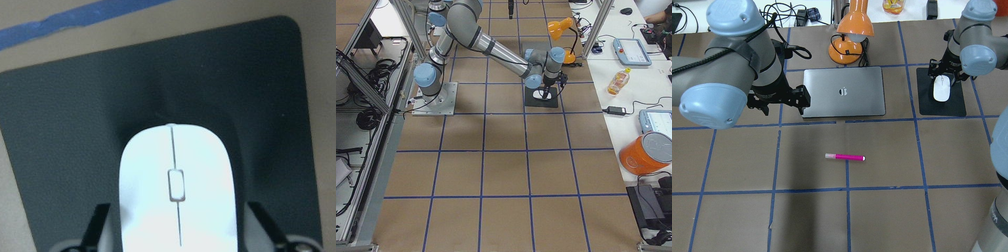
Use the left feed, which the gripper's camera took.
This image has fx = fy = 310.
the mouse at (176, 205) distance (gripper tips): 10 mm
